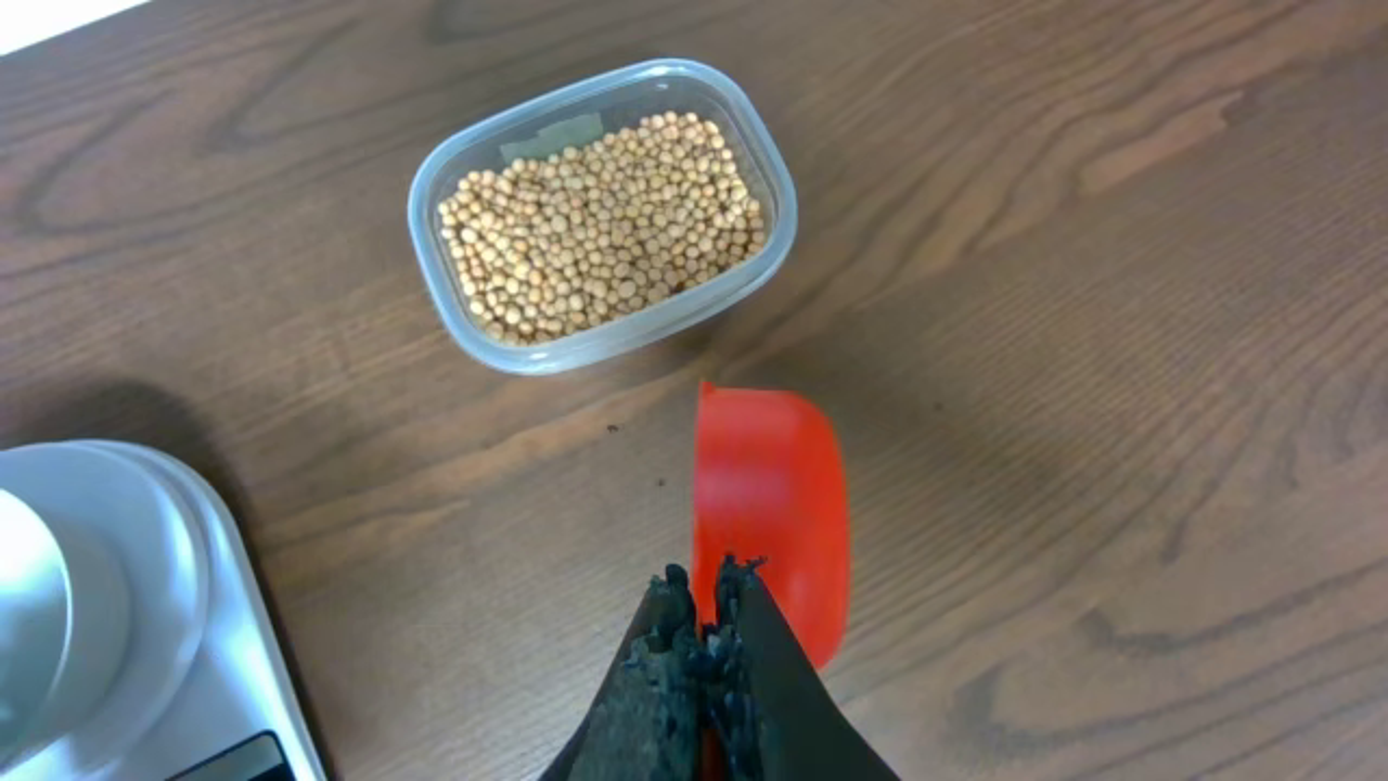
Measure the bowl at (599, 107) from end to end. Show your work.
Real size ~ 15.8 cm
Endpoints: (430, 288), (772, 145)
Size in the image = sqrt((772 - 430)**2 + (288 - 145)**2) = 371 px
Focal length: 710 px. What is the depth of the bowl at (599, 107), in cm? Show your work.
Depth = focal length * real size / size in the image = 710 * 15.8 / 371 = 30.2 cm
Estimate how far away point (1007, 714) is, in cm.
32.1
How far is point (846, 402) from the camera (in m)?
0.357
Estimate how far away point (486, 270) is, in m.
0.310
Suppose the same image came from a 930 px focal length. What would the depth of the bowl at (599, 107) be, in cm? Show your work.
Depth = focal length * real size / size in the image = 930 * 15.8 / 371 = 39.6 cm
